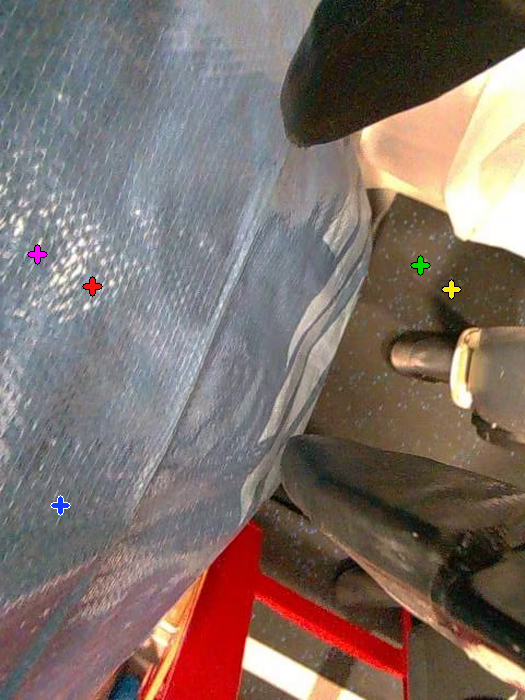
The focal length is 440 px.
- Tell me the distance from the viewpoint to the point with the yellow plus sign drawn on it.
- 62.5 centimeters.
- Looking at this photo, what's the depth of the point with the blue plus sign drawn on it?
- 13.8 centimeters.
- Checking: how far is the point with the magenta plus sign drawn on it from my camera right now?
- 10.2 centimeters.
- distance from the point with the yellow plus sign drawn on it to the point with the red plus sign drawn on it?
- 60.3 centimeters.
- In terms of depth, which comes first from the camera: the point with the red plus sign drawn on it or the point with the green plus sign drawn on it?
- The point with the red plus sign drawn on it.
